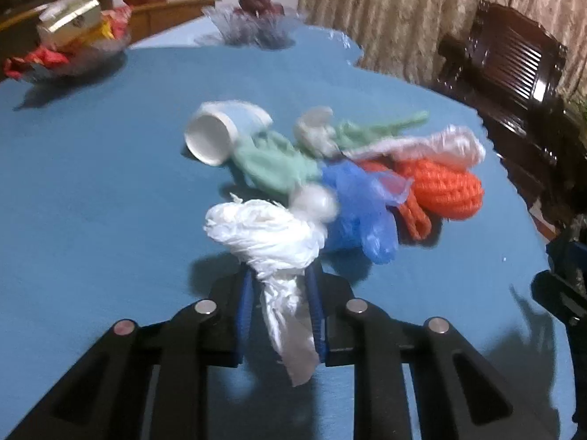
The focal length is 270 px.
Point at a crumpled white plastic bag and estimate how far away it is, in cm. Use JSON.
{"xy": [266, 234], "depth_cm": 10.7}
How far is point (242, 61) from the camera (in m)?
0.472
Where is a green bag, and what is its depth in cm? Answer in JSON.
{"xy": [275, 163], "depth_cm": 18.9}
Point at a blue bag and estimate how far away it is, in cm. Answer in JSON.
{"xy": [359, 212], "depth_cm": 16.8}
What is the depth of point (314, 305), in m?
0.082
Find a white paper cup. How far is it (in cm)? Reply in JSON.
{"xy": [213, 136], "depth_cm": 24.5}
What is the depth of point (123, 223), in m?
0.193
